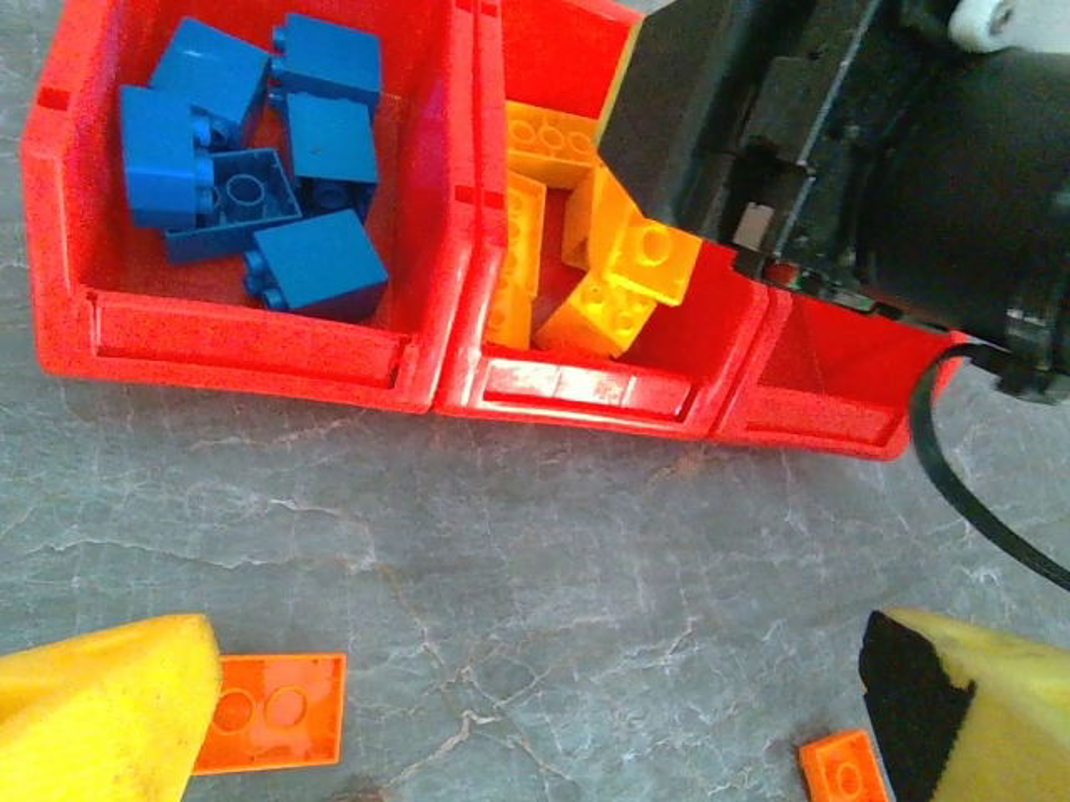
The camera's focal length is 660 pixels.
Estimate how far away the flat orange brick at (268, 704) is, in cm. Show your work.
Physical span ≈ 3.3 cm
Edges: (267, 654), (271, 769)
Span in the image = √((271 - 267)² + (769 - 654)²) = 115 px
Depth = focal length · physical span / span in the image = 660 · 3.3 / 115 = 18.9 cm
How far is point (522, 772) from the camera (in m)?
0.234
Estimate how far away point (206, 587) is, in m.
0.214
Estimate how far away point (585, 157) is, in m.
0.320
